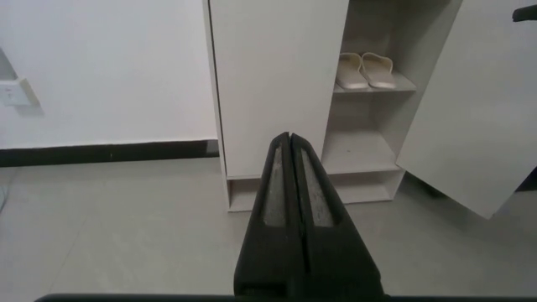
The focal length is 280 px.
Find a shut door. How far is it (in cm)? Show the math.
Location: (277, 75)
Edge pixels: (218, 89), (332, 89)
Span in pixels = 332 - 218 = 114 px
Physical span ≈ 22.0 cm
Depth = focal length * physical span / span in pixels = 280 * 22.0 / 114 = 54.0 cm
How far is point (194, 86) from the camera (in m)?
0.772
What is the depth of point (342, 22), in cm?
46.3
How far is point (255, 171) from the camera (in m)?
0.644
